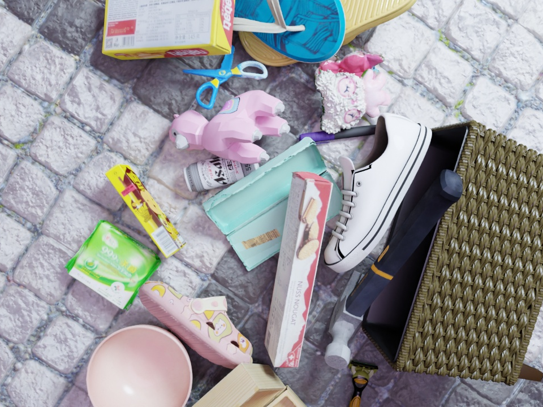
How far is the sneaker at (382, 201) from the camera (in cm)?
74.3
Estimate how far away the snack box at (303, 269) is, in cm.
73.7
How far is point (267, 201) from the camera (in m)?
0.75
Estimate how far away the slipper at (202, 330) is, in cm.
76.3
